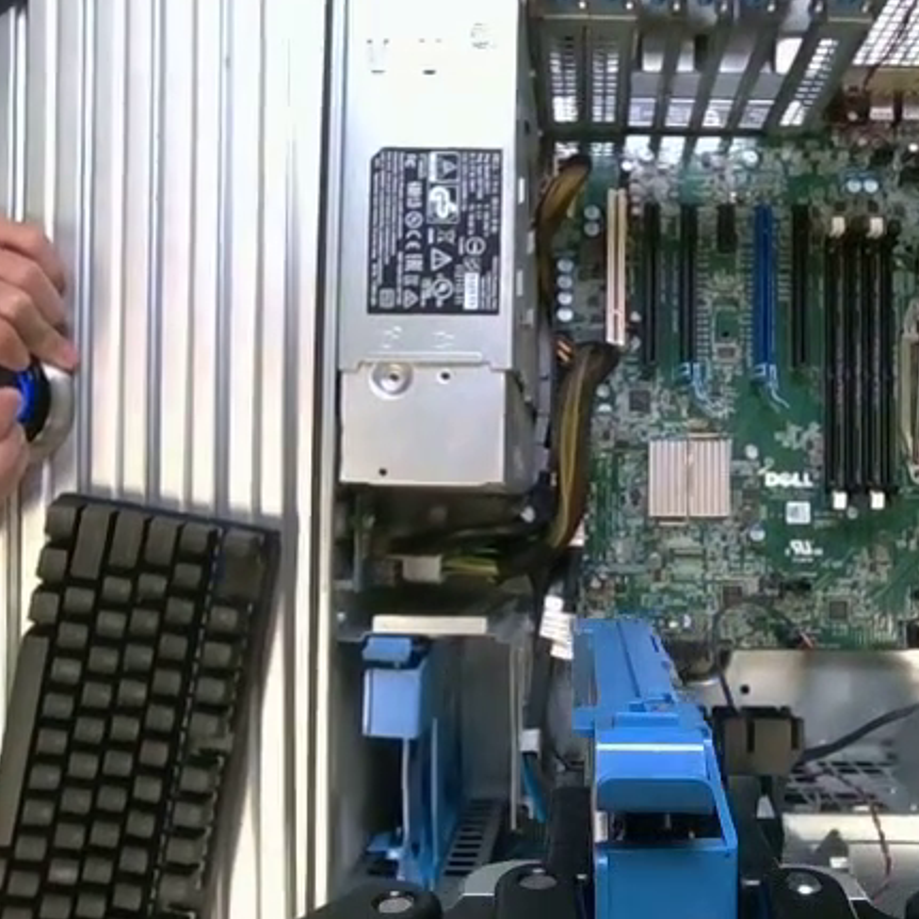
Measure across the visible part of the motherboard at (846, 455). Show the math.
Actual size ~ 29.1 cm
Edge pixels: (836, 128), (852, 648)
Size in pixels = sqrt((852 - 836)**2 + (648 - 128)**2) = 520 px
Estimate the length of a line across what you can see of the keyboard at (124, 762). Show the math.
Actual size ~ 12.4 cm
Edge pixels: (5, 739), (225, 783)
Size in pixels = sqrt((225 - 5)**2 + (783 - 739)**2) = 224 px
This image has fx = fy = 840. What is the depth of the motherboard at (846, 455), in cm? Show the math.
Distance from the camera = focal length * actual size / size in pixels = 840 * 29.1 / 520 = 47.0 cm
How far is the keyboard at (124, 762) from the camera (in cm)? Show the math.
Distance from the camera = focal length * actual size / size in pixels = 840 * 12.4 / 224 = 46.5 cm
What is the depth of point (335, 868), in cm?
33.0
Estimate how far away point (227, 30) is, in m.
0.49
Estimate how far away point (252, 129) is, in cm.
48.8
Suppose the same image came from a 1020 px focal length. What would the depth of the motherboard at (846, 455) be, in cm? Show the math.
Distance from the camera = focal length * actual size / size in pixels = 1020 * 29.1 / 520 = 57.1 cm
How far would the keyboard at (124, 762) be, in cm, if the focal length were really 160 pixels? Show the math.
Distance from the camera = focal length * actual size / size in pixels = 160 * 12.4 / 224 = 8.9 cm
